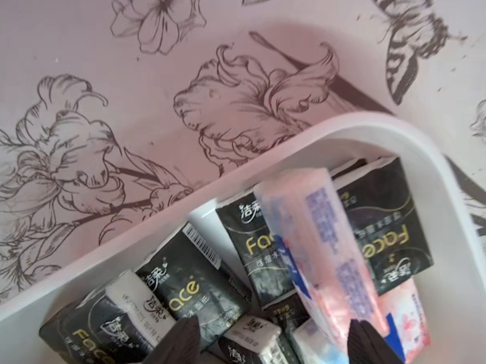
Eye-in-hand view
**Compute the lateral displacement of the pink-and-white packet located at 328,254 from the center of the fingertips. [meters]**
right by 0.022 m

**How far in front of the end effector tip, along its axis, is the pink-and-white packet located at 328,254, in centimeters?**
2.7 cm

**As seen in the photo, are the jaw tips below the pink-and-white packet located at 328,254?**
yes

